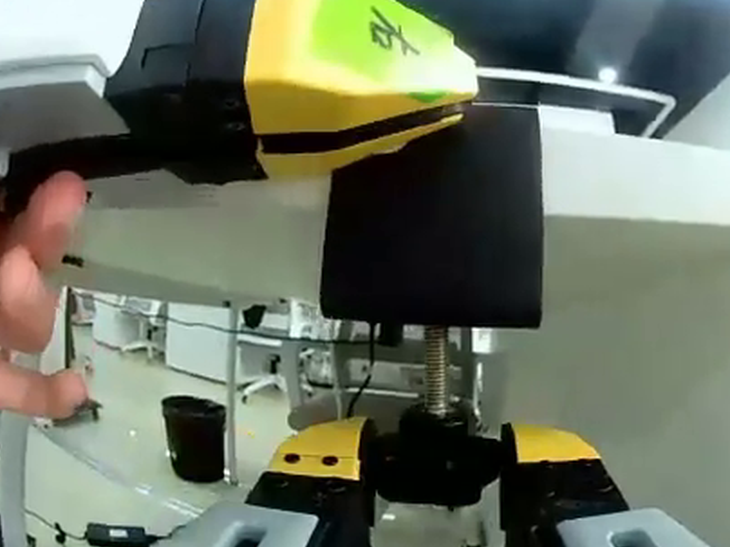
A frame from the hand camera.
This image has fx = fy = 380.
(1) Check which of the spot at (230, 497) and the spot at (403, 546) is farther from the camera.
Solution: The spot at (230, 497).
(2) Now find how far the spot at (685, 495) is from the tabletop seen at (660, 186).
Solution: 6.8 inches.
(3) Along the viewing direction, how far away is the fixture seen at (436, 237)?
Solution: 3.1 inches.
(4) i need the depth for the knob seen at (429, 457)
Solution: 3.7 inches.
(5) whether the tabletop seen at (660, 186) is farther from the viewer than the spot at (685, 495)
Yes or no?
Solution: No.
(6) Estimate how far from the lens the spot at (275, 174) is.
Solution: 3.2 inches.
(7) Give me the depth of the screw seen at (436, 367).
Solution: 3.8 inches.
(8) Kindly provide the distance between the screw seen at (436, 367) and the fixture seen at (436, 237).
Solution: 1.5 inches.
